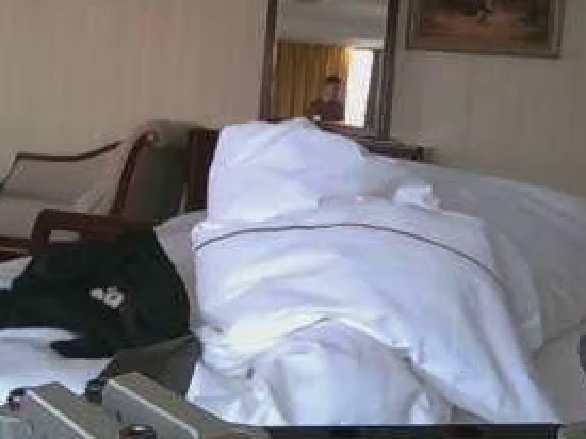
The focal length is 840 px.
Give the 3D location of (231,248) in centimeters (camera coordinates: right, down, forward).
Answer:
(-7.6, 3.4, 106.1)

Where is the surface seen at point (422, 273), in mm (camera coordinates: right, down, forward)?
(149, 61, 960)

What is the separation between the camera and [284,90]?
173.87 inches

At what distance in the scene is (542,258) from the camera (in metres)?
1.488

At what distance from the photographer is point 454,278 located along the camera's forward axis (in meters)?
0.966

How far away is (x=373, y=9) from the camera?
4.270m

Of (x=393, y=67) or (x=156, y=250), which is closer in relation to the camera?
(x=156, y=250)

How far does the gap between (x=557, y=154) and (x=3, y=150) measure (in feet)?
9.984

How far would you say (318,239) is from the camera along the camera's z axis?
3.310 ft

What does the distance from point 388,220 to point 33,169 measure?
3997 millimetres

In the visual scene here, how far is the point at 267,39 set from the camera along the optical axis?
4.400 metres

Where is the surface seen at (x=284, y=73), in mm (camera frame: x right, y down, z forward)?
(-42, -774, 4408)

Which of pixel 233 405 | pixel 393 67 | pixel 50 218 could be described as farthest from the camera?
pixel 393 67

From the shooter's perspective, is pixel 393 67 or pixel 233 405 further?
pixel 393 67

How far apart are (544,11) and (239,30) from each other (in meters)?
1.596

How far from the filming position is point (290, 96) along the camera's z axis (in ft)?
14.481

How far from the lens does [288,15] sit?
4.374 m

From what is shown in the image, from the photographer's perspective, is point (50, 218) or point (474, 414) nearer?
point (474, 414)

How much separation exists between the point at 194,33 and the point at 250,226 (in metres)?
3.638

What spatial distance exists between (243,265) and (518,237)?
623mm

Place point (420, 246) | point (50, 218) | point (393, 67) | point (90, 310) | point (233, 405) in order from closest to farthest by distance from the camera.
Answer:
point (233, 405), point (420, 246), point (90, 310), point (50, 218), point (393, 67)

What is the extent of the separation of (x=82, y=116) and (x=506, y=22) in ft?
7.730

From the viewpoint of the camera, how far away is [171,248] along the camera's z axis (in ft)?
6.137
